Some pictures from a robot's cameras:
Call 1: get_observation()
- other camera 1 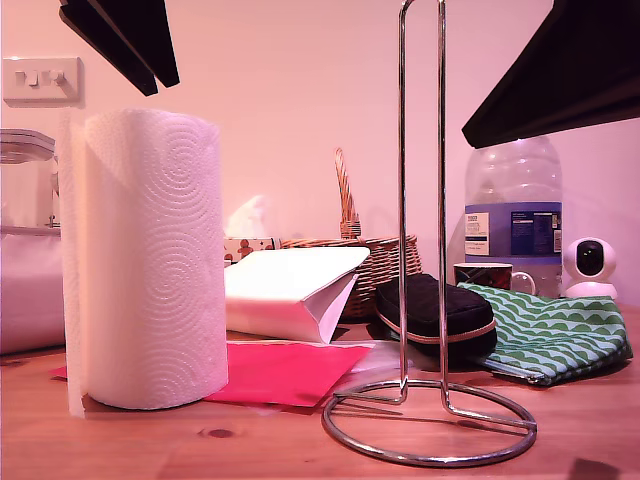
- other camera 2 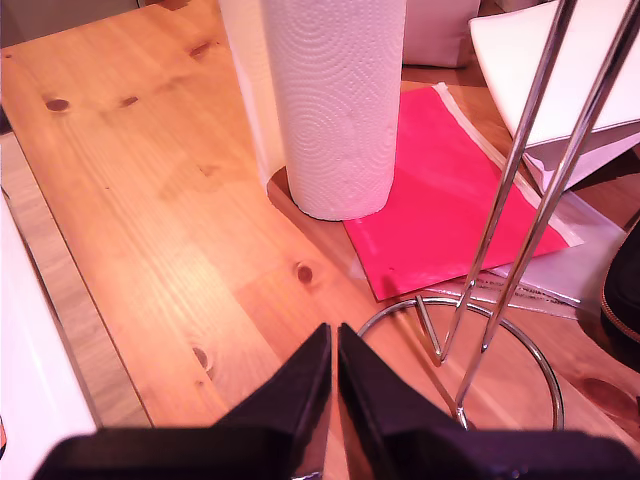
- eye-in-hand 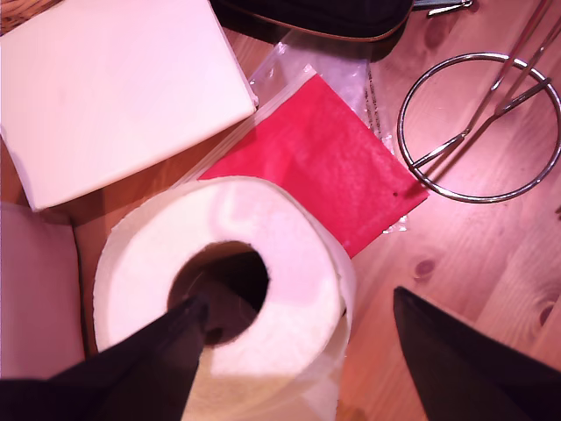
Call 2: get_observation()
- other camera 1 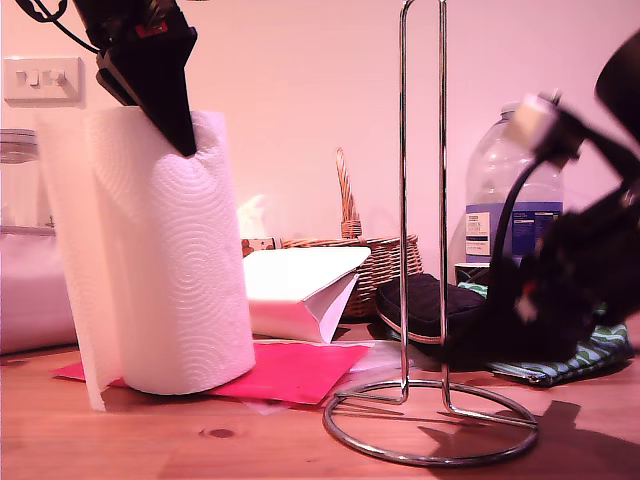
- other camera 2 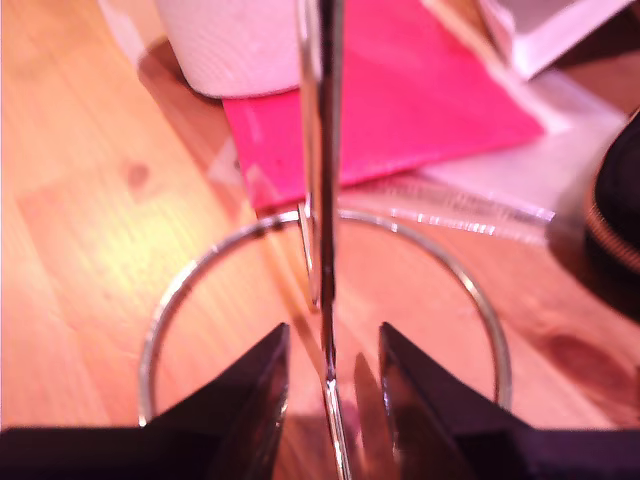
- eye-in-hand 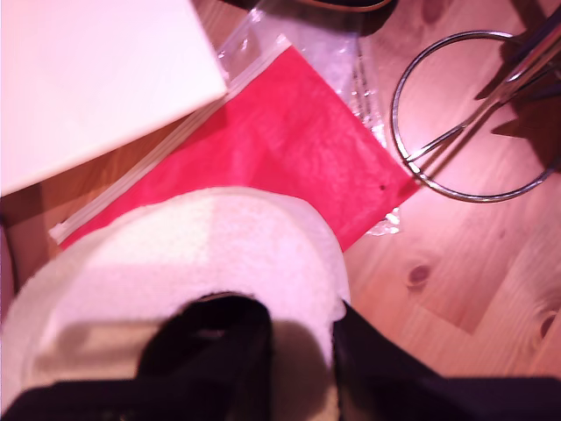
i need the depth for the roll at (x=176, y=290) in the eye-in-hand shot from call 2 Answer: 0.103 m.
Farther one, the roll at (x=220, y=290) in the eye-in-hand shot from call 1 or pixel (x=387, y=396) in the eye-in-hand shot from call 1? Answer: Pixel (x=387, y=396) in the eye-in-hand shot from call 1.
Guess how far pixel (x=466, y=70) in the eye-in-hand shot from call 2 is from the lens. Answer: 0.317 m.
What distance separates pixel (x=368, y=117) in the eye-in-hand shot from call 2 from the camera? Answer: 0.322 m.
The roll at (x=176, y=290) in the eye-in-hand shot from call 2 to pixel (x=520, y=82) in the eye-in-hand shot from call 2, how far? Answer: 0.300 m.
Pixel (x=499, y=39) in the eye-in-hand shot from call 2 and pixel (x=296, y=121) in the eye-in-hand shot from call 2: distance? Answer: 0.173 m.
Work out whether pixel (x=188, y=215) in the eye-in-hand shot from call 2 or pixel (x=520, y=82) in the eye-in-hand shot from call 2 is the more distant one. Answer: Pixel (x=520, y=82) in the eye-in-hand shot from call 2.
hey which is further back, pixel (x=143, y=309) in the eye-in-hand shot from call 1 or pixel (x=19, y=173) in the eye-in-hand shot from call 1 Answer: Pixel (x=19, y=173) in the eye-in-hand shot from call 1.
